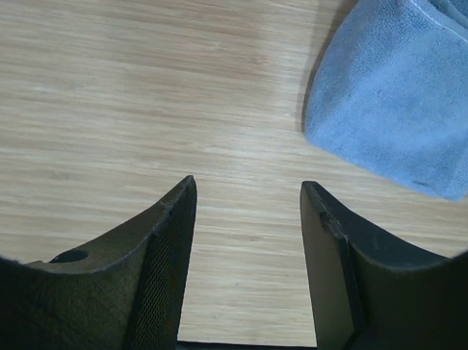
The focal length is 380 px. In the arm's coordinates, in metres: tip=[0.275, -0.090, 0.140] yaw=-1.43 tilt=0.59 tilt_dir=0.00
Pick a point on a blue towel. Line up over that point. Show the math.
Blue towel: at (414, 97)
Spot straight below the gripper: (236, 116)
Gap right in the image: about 0.113 m
Gap up in the image: about 0.018 m
Image right, in the arm's axes = (cos(yaw), sin(yaw)) = (cos(-1.43), sin(-1.43)) = (0.140, -0.990)
Image up, in the arm's axes = (-sin(yaw), cos(yaw)) = (0.990, 0.140)
Move = gap right * image right + gap up * image up = 0.113 * (0.140, -0.990) + 0.018 * (0.990, 0.140) = (0.034, -0.109) m
New position = tip + move = (0.275, -0.090) + (0.034, -0.109) = (0.309, -0.199) m
Length of the move = sqrt(0.034^2 + (-0.109)^2) = 0.114 m
Already lined up (within 0.02 m)? 0.114 >= 0.02, so no
